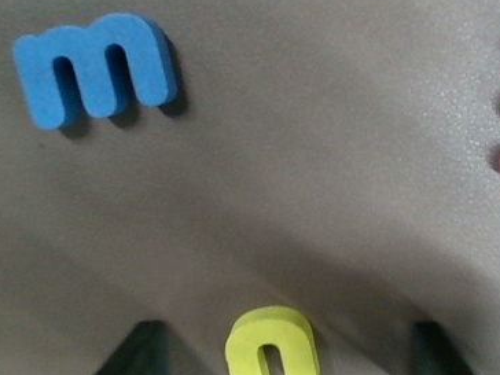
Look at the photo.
**Question:** The small blue letter located at (43, 57) is to the right of the end effector, true? Reply YES or NO.
**Answer:** NO

**Question:** Looking at the wrist feed, should the fingers be moved up or down to point at the small yellow arch-shaped letter located at (282, 327)?
**Answer:** up

**Question:** Which direction along the image's vertical axis must the gripper shift to point at the small blue letter located at (43, 57)?
**Answer:** up

